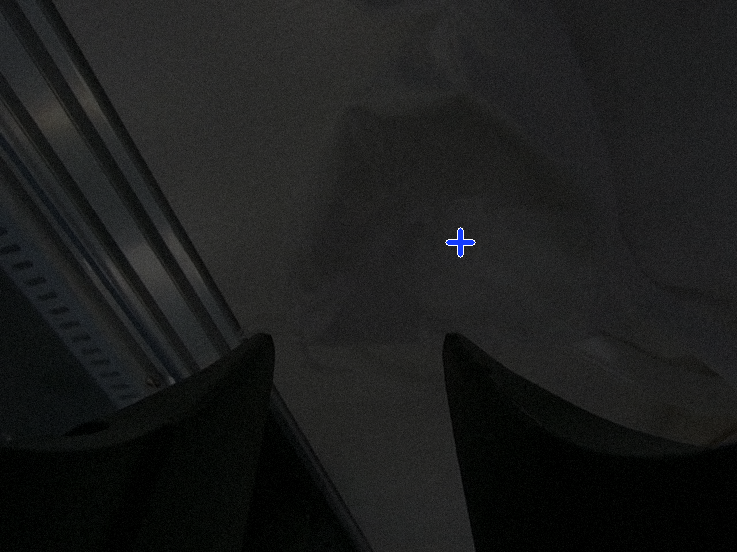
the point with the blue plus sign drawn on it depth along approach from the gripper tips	5.6 cm
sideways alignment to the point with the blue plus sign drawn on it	Right 4.3 cm
